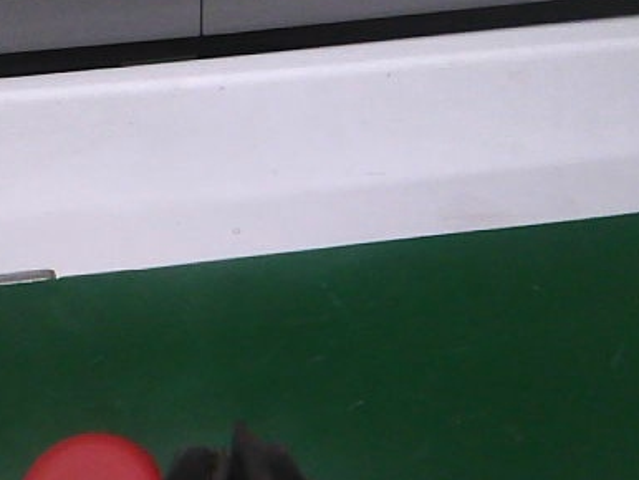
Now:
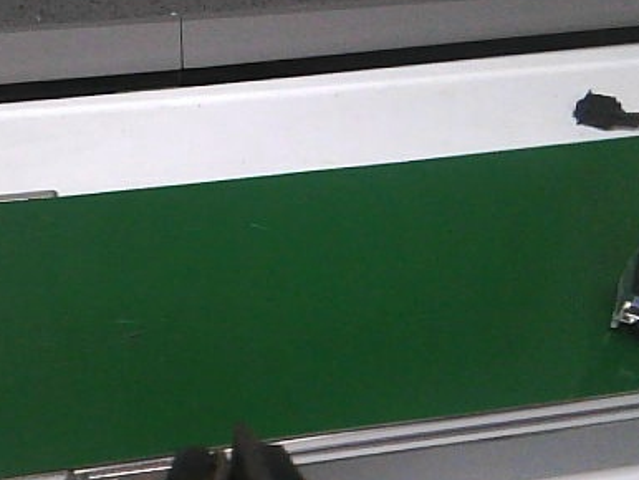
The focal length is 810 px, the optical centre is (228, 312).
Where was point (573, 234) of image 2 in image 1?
out of view
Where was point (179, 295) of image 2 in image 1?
[208, 428]
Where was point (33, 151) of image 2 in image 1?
[22, 152]
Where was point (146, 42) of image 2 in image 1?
[157, 10]
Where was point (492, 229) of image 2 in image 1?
[588, 334]
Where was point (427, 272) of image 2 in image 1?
[509, 397]
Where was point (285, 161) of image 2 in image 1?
[324, 170]
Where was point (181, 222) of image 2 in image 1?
[208, 318]
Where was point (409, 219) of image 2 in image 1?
[487, 317]
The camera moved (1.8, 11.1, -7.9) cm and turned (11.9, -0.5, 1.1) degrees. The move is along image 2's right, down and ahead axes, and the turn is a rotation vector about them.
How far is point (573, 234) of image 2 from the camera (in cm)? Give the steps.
In image 1: out of view, so can't triangulate
Depth by eye ≈ 38.6 cm
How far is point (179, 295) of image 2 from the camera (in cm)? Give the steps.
In image 1: (208, 428)
Lens distortion: small
Without the rotation = (208, 428) rotated by (-11.9, 0.5, -1.1) degrees = (218, 608)
Disparity in y = 608 - 295 = 313 px
Pixels from centre = 608 - 312 = 296 px
Depth = (focal length · move down - pixels from centre · move ahead) / disparity = (810 · 11.1 - 296 · (-7.9)) / 313 = (8991 - (-2338.4)) / 313 = 11329.4 / 313 = 36.2 cm
